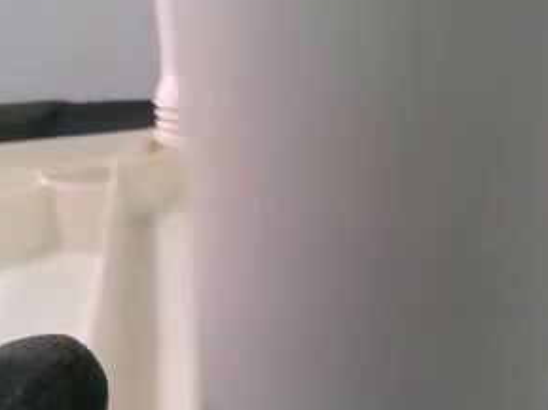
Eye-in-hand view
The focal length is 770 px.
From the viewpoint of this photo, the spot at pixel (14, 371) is 7.7cm away.
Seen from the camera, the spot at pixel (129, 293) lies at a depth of 25.2cm.
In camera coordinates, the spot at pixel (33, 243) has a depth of 32.1cm.
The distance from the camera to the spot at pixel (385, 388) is 6.3cm.
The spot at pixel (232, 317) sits 6.6cm from the camera.
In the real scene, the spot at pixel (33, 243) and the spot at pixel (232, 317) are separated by 27.4cm, point to point.
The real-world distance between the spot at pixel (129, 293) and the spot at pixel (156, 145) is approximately 12.9cm.
